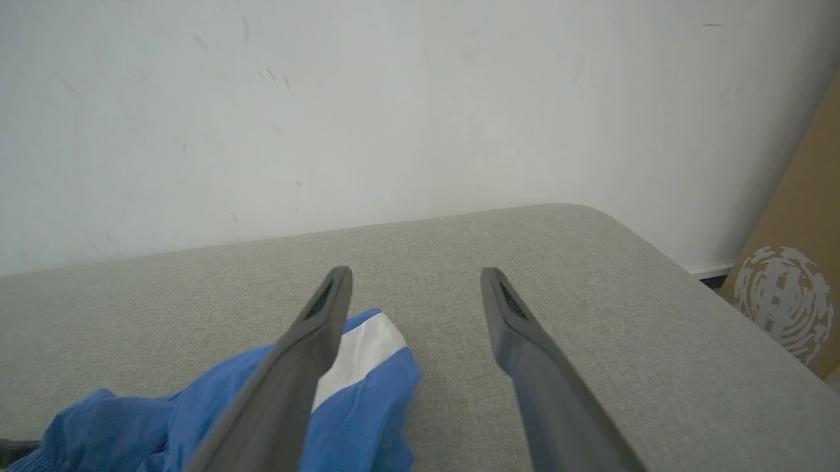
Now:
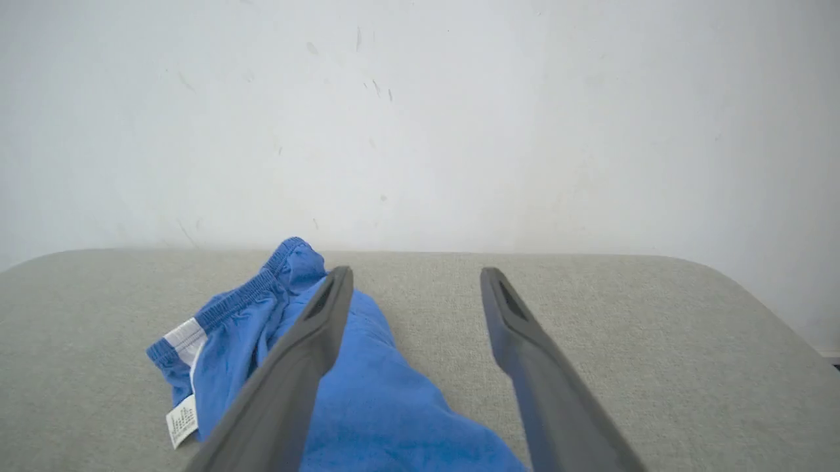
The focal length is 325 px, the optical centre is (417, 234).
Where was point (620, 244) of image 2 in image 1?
[517, 197]
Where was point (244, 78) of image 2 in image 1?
[133, 78]
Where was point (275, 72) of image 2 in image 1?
[165, 69]
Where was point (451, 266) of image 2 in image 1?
[365, 233]
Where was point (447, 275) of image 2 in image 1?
[362, 241]
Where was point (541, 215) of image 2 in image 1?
[445, 180]
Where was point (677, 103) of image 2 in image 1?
[539, 68]
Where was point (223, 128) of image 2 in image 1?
[119, 132]
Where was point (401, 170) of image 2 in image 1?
[310, 154]
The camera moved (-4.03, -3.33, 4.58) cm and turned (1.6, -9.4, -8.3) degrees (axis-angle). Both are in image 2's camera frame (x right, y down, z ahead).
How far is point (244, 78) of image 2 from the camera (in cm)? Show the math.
Match in image 1: (133, 78)
Lens distortion: too large to triangulate
Estimated depth ≈ 44.6 cm
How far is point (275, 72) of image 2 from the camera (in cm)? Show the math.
Match in image 1: (165, 69)
Lens distortion: small
Without the rotation = (165, 69) rotated by (-1.6, 9.4, 8.3) degrees = (266, 68)
Shift in x = 266 − 275 = -9 px, too small to triangulate
Estimated depth ≈ 43.7 cm
